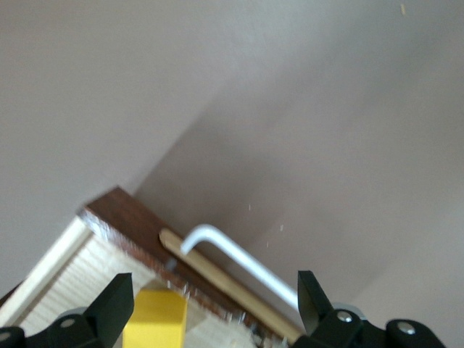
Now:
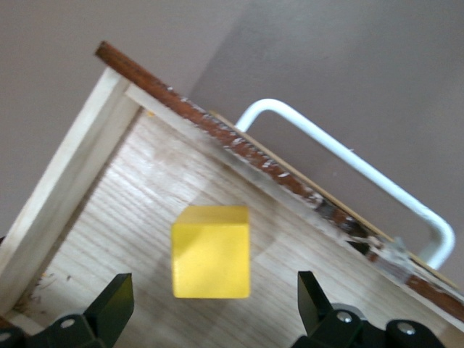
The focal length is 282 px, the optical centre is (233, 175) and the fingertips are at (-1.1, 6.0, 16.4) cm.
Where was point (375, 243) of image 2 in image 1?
[267, 344]
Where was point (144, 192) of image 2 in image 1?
[105, 277]
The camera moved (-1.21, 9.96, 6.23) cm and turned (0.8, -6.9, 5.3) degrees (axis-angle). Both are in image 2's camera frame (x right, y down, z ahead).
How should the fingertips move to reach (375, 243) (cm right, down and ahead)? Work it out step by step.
Match in image 1: (267, 344)
Lens distortion: small
Without the rotation = (267, 344) rotated by (-0.8, 6.9, -5.3) degrees = (319, 348)
Shift in y = 348 − 243 = 105 px
Pixels from centre = 348 − 175 = 173 px
Depth = (focal length × move down − pixels from centre × move ahead) / shift = (282 × 9.96 − 173 × 6.23) / 105 = (2808.72 − 1077.79) / 105 = 1730.93 / 105 = 16.5 cm
Right of the camera = (x − centre x) × depth / focal length = (375 − 233) × 16.5 / 282 = 8.3 cm
Down from the camera = (y − centre y) × depth / focal length = (243 − 175) × 16.5 / 282 = 4.0 cm
From the fingertips = (right, down, depth) − fingertips = (8.3, 4.0, 16.5) − (-1.1, 6.0, 16.4) = (9.4, -2.0, 0.1) cm
Is that point where the fingertips would close? no
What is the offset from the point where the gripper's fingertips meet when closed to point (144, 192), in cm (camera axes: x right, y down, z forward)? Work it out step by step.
Match in image 1: (105, 277)
Lens distortion: small
Without the rotation = (105, 277) rotated by (-0.8, 6.9, -5.3) degrees = (153, 286)
Shift in y = 286 − 192 = 94 px
Pixels from centre = 286 − 175 = 111 px
Depth = (focal length × move down − pixels from centre × move ahead) / shift = (282 × 9.96 − 111 × 6.23) / 94 = (2808.72 − 691.53) / 94 = 2117.19 / 94 = 22.5 cm
Right of the camera = (x − centre x) × depth / focal length = (144 − 233) × 22.5 / 282 = -7.1 cm
Down from the camera = (y − centre y) × depth / focal length = (192 − 175) × 22.5 / 282 = 1.4 cm
From the fingertips = (right, down, depth) − fingertips = (-7.1, 1.4, 22.5) − (-1.1, 6.0, 16.4) = (-6.0, -4.6, 6.1) cm
Is that point where the fingertips would close? no
